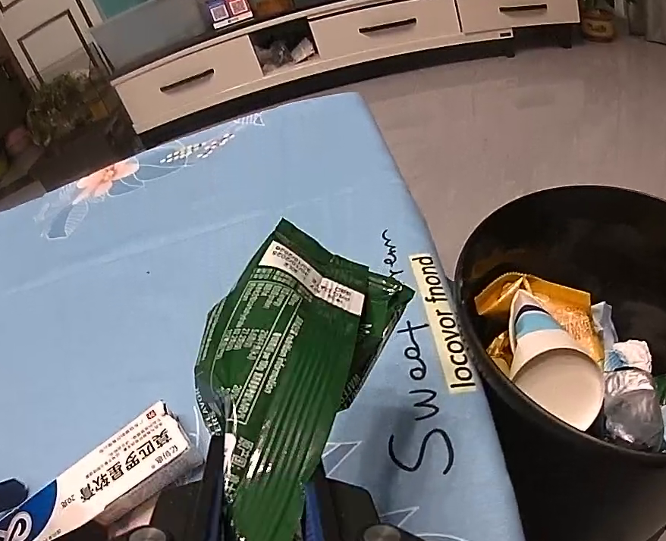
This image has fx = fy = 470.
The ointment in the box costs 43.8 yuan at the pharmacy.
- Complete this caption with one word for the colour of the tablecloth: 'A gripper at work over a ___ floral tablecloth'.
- Blue
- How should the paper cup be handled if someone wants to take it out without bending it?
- Hold it lightly around the sides so the thin paper doesn't get crushed.
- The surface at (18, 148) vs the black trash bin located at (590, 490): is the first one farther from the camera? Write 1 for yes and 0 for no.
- 1
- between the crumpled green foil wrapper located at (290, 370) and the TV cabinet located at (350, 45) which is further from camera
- the TV cabinet
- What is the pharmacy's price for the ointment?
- 43.8 yuan
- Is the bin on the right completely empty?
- No, there is rubbish in it.
